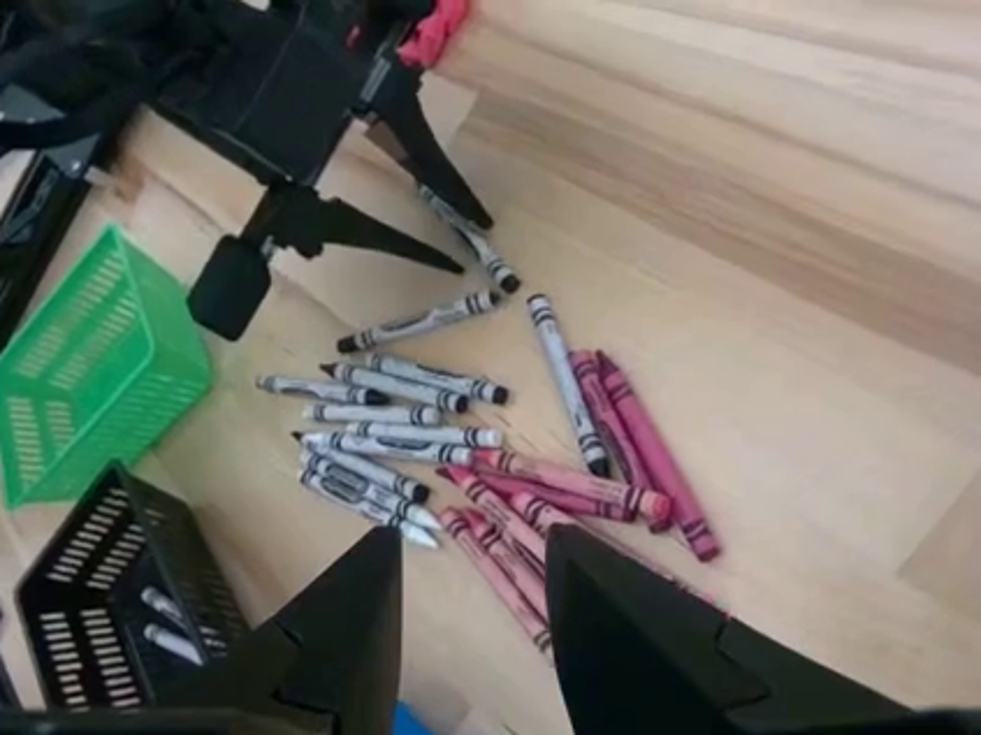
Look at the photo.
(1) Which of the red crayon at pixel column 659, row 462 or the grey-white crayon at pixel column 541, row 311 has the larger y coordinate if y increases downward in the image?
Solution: the red crayon
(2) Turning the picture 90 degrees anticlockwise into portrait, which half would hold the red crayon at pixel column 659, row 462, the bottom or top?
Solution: top
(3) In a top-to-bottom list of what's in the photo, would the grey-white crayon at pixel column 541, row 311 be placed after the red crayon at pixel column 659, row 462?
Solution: no
